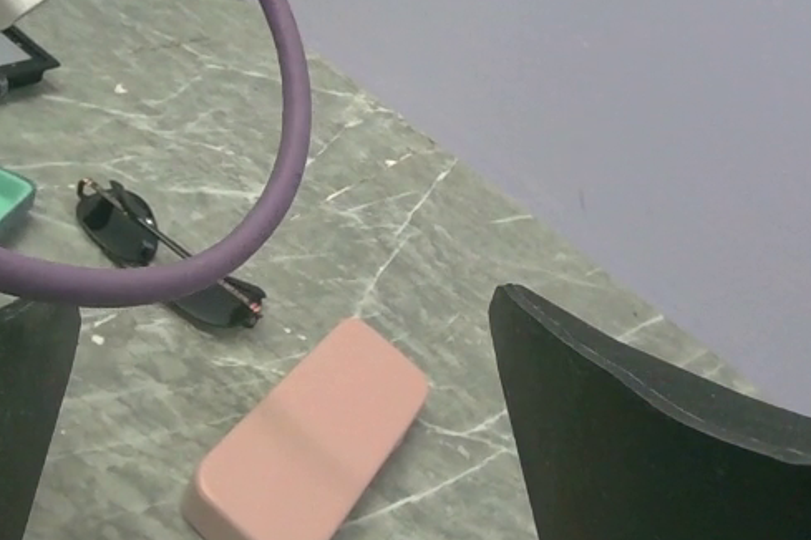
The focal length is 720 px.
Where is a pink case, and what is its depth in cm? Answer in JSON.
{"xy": [284, 476], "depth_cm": 34.7}
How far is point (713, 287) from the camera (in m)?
0.637
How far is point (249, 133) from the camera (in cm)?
61.9
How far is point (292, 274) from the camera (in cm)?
50.6
